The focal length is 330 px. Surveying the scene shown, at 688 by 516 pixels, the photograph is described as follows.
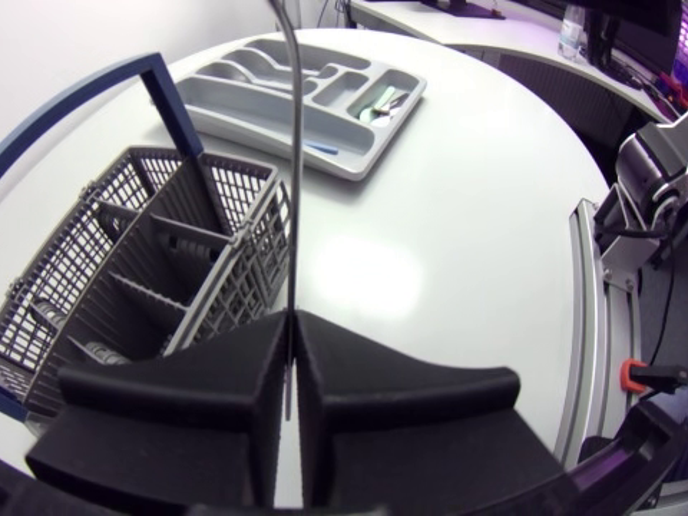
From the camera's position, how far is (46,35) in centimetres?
30.2

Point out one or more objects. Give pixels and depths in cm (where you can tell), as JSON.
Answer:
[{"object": "basket", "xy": [132, 271], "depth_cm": 18.5}, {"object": "fork", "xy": [294, 171]}, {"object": "organizer", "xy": [340, 144], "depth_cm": 40.2}]

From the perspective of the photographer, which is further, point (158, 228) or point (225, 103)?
point (225, 103)

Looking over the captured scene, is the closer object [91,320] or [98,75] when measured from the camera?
[98,75]

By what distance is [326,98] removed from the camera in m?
0.426

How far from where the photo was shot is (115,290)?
0.566 feet

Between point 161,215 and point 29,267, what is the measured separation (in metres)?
0.118

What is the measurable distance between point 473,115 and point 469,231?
258 millimetres

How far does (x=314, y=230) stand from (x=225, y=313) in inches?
6.08

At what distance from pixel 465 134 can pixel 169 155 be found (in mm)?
399

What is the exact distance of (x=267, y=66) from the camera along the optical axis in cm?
50.3

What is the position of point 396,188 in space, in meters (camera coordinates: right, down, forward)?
(0.061, -0.078, 0.365)

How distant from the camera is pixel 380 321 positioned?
0.901ft

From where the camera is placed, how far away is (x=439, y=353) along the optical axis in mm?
260

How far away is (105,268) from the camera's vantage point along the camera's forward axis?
16.2 centimetres

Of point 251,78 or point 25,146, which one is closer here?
point 25,146

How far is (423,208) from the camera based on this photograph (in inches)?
13.73

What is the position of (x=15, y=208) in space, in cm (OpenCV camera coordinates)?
(-55.2, -7.3, 33.3)
